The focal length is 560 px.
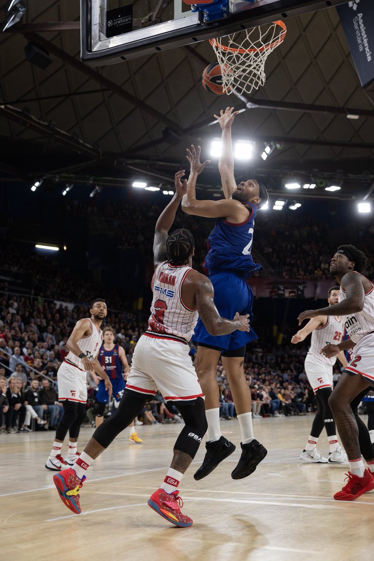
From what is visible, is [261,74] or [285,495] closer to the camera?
[285,495]

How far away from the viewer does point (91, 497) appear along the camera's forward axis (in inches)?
218

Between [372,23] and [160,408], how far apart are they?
48.1 feet

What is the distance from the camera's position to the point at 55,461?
7758 mm

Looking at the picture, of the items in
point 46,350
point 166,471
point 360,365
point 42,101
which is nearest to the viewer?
point 360,365

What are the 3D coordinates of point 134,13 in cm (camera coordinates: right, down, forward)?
(-53, -269, 564)

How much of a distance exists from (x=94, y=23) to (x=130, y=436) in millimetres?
8806

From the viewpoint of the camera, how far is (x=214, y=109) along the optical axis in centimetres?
2600

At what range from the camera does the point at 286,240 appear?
36.5 metres

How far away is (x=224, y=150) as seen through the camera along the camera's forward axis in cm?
579

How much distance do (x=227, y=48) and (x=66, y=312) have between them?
1760cm

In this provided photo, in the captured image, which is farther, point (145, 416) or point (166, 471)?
point (145, 416)

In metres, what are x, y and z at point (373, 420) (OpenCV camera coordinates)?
(2.58, 1.93, 7.73)

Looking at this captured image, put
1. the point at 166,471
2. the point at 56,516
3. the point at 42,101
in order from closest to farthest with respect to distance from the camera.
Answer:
the point at 56,516
the point at 166,471
the point at 42,101

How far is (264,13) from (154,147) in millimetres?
22944

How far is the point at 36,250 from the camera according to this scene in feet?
107

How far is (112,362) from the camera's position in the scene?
1243 centimetres

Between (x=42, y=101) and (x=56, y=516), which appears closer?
(x=56, y=516)

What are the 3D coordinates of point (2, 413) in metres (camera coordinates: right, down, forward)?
(-4.78, 3.45, 14.46)

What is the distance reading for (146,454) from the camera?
9.58 meters

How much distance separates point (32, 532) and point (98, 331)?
5.00m

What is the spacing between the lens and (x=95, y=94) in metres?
24.6

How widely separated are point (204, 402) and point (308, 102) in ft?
76.6
